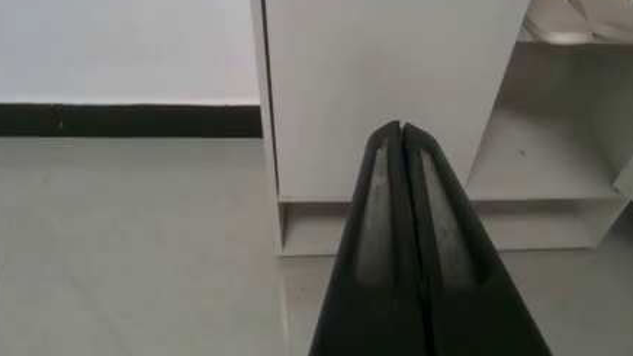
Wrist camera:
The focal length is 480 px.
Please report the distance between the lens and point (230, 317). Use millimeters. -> Depth: 731 millimeters.
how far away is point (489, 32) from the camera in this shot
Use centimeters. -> The depth is 48.2 centimeters.
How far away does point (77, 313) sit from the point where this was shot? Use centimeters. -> Depth: 73.7 centimeters.
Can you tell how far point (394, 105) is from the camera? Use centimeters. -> Close to 55.0 centimeters.
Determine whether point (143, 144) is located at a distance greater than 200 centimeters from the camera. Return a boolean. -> false
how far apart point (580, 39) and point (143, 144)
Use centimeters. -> They're about 78.5 centimeters apart.
